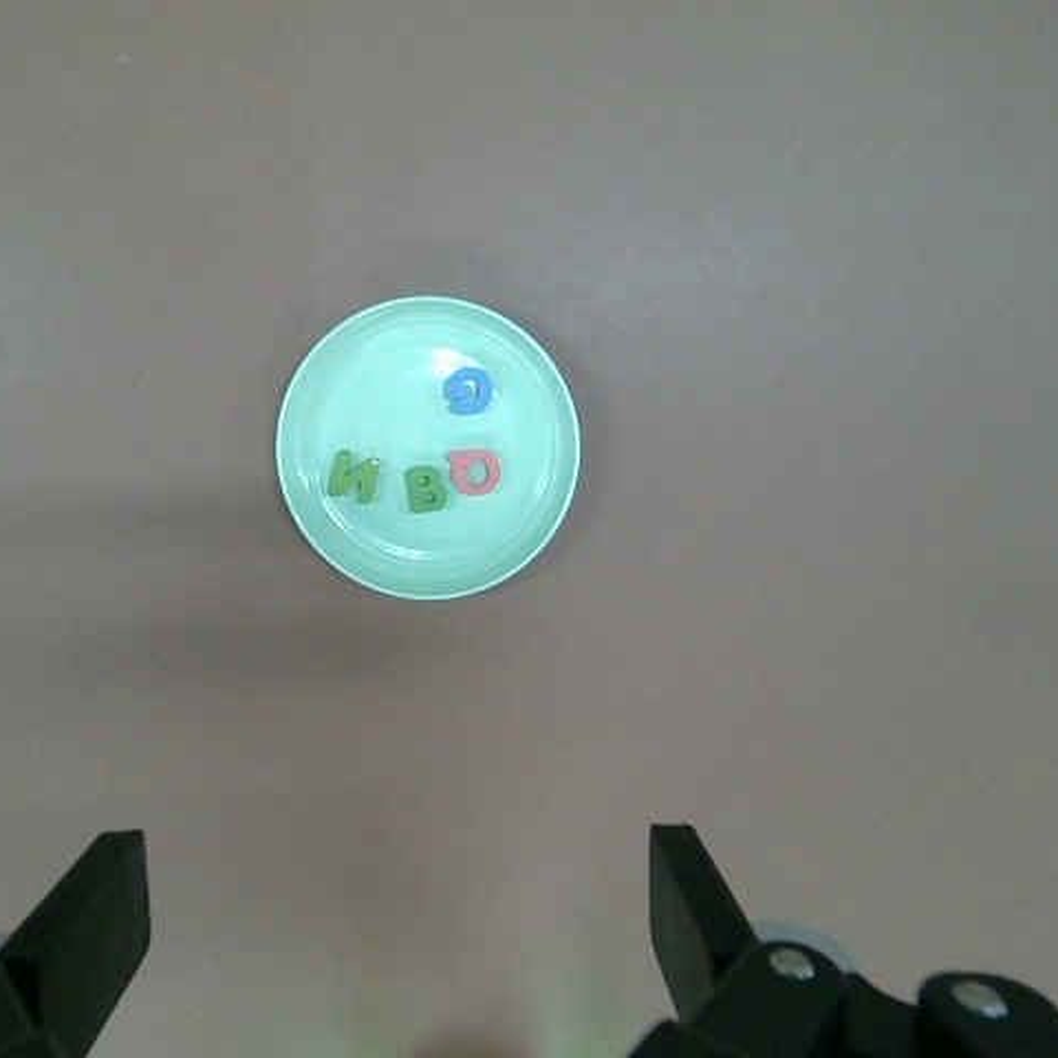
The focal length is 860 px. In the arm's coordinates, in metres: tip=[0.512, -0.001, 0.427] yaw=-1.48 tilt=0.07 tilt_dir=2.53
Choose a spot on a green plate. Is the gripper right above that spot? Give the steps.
Green plate: at (428, 419)
Spot straight below the gripper: (462, 512)
Offset right in the image ≈ -0.021 m
Offset up in the image ≈ 0.063 m
Image right, in the arm's axes = (cos(yaw), sin(yaw)) = (cos(-1.48), sin(-1.48)) = (0.091, -0.996)
Image up, in the arm's axes = (-sin(yaw), cos(yaw)) = (0.996, 0.091)
Move = offset right × image right + offset up × image up = -0.021 × (0.091, -0.996) + 0.063 × (0.996, 0.091) = (0.061, 0.027) m
Goal = tip + move = (0.512, -0.001) + (0.061, 0.027) = (0.573, 0.026) m
Distance to move = √(0.061² + 0.027²) = 0.067 m
Lined up (within 0.02 m)? 0.067 ≥ 0.02, so no
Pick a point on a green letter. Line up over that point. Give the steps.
Green letter: at (349, 474)
Spot straight below the gripper: (462, 512)
Offset right in the image ≈ -0.076 m
Offset up in the image ≈ 0.026 m
Image right, in the arm's axes = (cos(yaw), sin(yaw)) = (cos(-1.48), sin(-1.48)) = (0.091, -0.996)
Image up, in the arm's axes = (-sin(yaw), cos(yaw)) = (0.996, 0.091)
Move = offset right × image right + offset up × image up = -0.076 × (0.091, -0.996) + 0.026 × (0.996, 0.091) = (0.019, 0.078) m
Goal = tip + move = (0.512, -0.001) + (0.019, 0.078) = (0.531, 0.077) m
Distance to move = √(0.019² + 0.078²) = 0.080 m
Lined up to begin with (within 0.02 m)? 0.080 ≥ 0.02, so no
